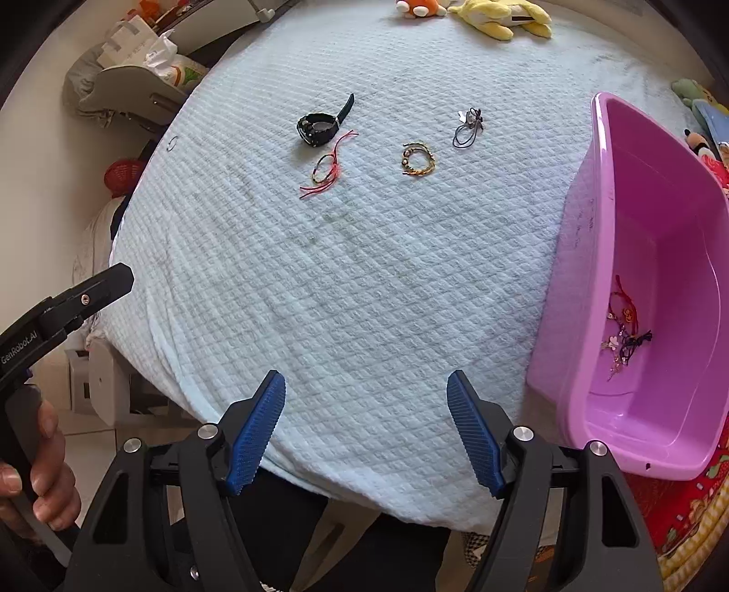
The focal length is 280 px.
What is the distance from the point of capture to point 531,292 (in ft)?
1.009

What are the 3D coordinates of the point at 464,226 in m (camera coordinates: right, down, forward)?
(0.130, -0.112, 0.342)

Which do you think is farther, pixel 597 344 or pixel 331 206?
pixel 331 206

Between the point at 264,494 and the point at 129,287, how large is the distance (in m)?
0.384

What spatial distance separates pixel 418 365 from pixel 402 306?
7.6 centimetres

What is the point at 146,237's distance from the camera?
50.8 cm

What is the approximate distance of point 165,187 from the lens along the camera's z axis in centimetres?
51.7

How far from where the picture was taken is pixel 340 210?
0.385 meters

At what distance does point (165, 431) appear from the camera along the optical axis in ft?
2.445

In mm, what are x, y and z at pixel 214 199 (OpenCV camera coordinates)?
(-296, -218, 458)

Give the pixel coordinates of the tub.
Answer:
(656, 282)

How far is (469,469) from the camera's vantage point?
300 millimetres

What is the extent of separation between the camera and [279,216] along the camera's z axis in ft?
1.351

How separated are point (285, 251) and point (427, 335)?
0.774ft

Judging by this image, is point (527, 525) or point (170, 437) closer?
point (527, 525)

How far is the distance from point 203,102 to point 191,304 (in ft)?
2.049

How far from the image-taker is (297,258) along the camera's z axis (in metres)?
0.393

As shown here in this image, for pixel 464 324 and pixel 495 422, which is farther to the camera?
pixel 464 324
